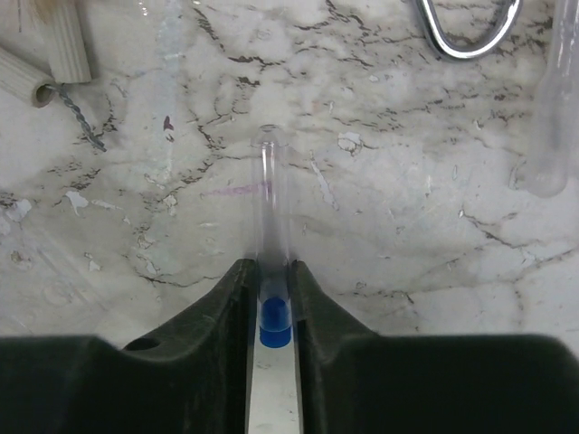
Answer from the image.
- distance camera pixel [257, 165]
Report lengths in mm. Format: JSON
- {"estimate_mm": 137}
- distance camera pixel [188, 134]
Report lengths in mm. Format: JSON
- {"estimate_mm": 133}
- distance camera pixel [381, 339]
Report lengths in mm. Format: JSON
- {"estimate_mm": 34}
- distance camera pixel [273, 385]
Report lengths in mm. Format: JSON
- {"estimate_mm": 175}
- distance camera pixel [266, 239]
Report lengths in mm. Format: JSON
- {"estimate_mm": 147}
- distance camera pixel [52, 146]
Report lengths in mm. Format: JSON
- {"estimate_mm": 136}
